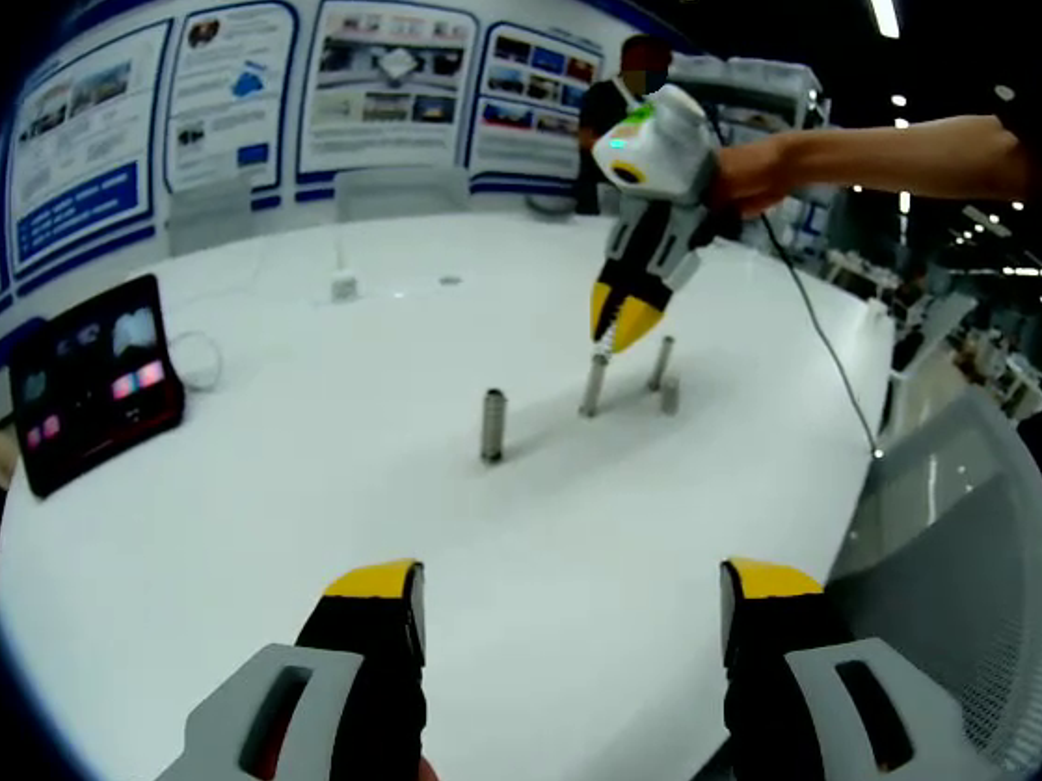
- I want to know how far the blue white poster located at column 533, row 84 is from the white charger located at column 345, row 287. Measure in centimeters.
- 234.4 centimeters
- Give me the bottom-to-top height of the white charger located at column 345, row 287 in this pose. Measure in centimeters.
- 4.0 centimeters
